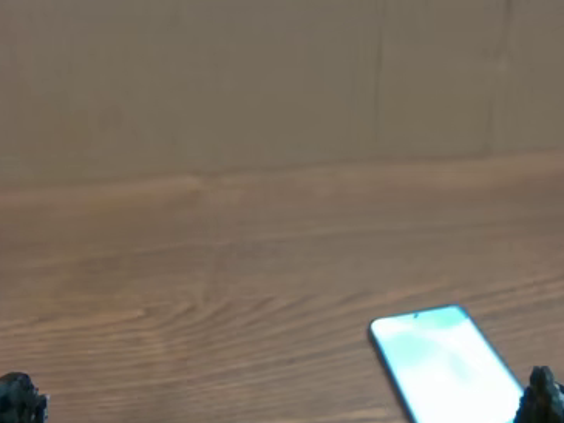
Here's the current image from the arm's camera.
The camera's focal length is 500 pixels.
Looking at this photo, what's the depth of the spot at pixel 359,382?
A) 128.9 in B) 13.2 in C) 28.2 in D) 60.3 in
B
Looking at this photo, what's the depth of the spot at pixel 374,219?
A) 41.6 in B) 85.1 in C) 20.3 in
C
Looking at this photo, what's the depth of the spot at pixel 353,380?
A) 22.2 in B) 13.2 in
B
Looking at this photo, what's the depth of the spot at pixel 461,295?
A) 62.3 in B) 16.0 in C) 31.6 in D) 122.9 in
B
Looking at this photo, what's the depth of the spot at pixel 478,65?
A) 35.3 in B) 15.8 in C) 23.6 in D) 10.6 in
C
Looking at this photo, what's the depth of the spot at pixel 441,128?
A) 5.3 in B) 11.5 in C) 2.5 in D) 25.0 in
D
